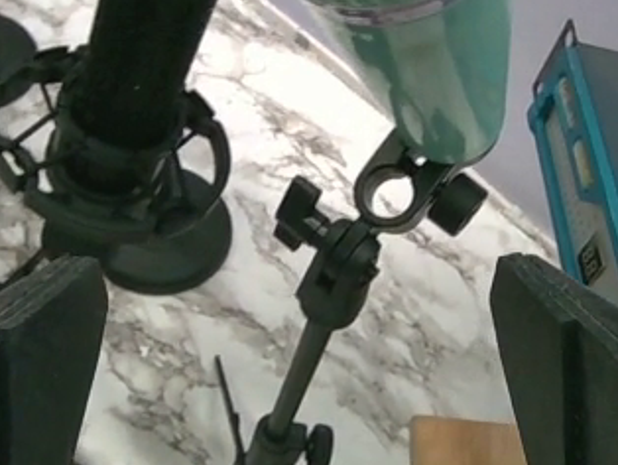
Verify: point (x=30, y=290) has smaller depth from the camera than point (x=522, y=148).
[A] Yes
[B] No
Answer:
A
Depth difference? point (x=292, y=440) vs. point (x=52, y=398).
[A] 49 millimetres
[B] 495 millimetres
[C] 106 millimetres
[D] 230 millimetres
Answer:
D
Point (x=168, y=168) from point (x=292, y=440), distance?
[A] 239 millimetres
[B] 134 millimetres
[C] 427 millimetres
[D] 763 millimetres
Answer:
B
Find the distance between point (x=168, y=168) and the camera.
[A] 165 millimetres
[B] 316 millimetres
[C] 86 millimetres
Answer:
B
